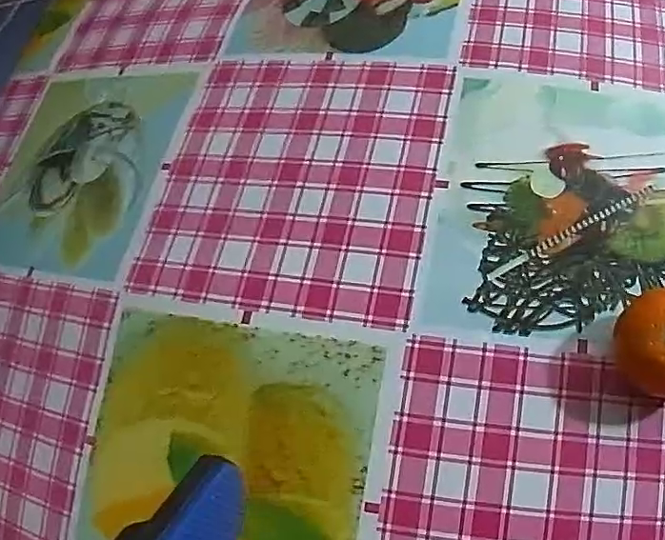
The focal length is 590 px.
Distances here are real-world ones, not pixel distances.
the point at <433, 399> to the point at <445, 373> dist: 1 cm
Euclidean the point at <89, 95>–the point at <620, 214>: 28 cm
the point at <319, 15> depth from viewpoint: 28 cm
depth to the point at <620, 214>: 20 cm
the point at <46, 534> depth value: 21 cm
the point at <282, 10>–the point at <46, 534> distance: 27 cm
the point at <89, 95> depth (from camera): 30 cm
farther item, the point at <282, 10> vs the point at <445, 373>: the point at <282, 10>
